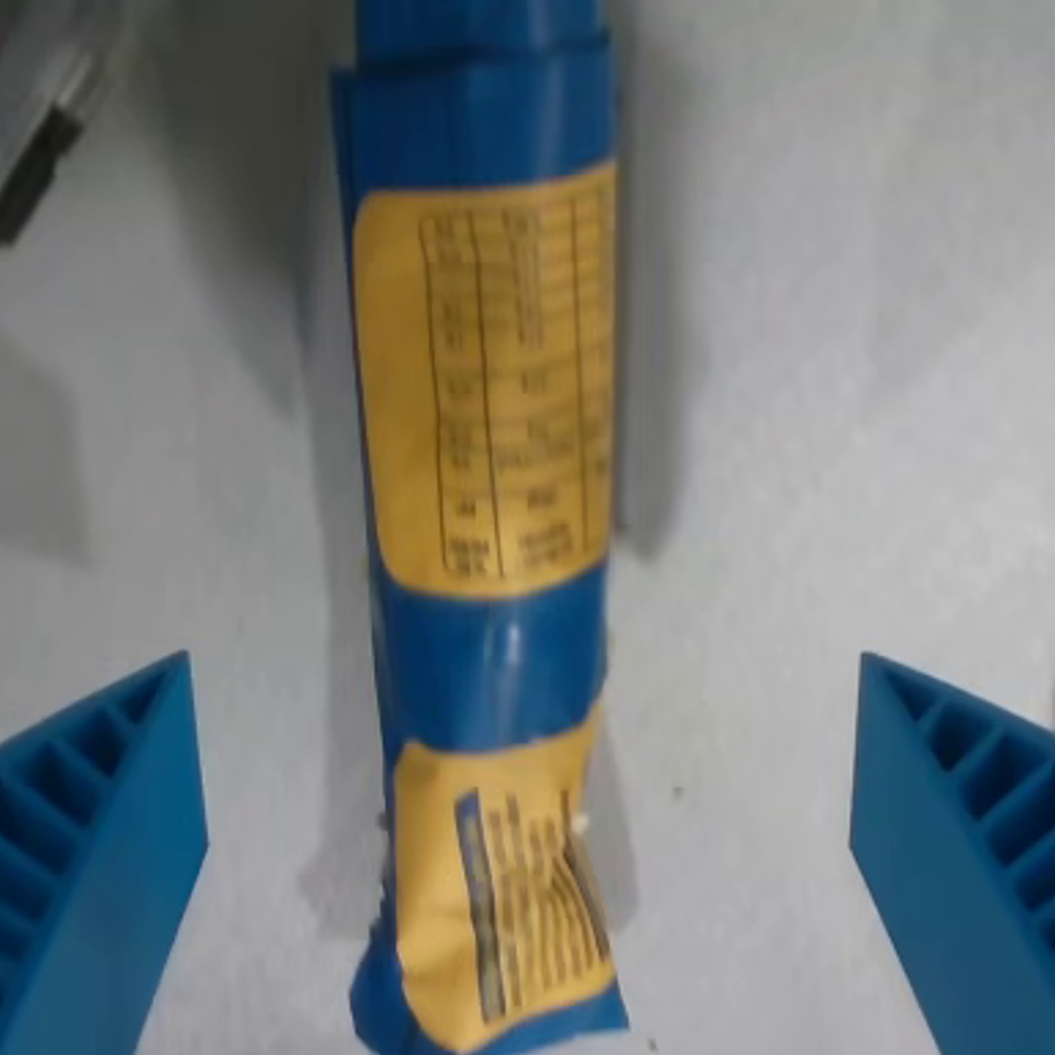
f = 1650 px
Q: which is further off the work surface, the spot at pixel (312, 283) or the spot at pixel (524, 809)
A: It's the spot at pixel (524, 809).
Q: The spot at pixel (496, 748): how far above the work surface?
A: Its height is 3.3 centimeters.
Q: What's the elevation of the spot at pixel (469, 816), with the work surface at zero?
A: It's 3.1 centimeters up.
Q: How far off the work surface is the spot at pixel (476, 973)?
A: It's 3.0 centimeters up.
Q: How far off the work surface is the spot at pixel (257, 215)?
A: It's 0.0 centimeters up.
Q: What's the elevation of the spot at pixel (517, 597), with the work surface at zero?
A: It's 3.3 centimeters up.
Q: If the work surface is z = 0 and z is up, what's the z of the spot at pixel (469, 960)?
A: Its height is 3.0 centimeters.
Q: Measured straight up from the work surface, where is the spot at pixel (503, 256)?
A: It's 3.5 centimeters up.
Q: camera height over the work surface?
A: It's 22.7 centimeters up.
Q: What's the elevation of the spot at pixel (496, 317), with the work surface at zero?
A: It's 3.5 centimeters up.
